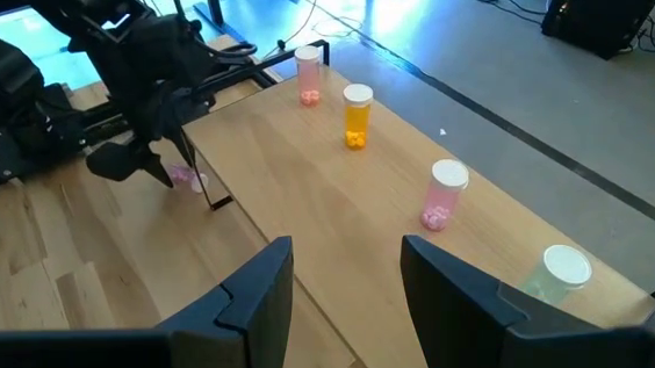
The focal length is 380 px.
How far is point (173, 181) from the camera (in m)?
0.554
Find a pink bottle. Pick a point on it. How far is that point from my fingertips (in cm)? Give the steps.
Where the fingertips would meet: at (354, 250), depth ≈ 10.9 cm
Pink bottle: at (451, 175), depth ≈ 27.2 cm
Forward = object depth - fingertip depth = 27.2 - 10.9 = 16.3 cm
Right of the fingertips ≈ 8.6 cm
Down from the fingertips ≈ -2.6 cm
Total distance = √(forward² + right² + down²) = √(16.3² + 8.6² + (-2.6)²) = 18.6 cm
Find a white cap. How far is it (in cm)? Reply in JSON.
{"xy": [567, 262], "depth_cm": 22.4}
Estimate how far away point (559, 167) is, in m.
1.682
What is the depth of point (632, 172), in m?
1.656
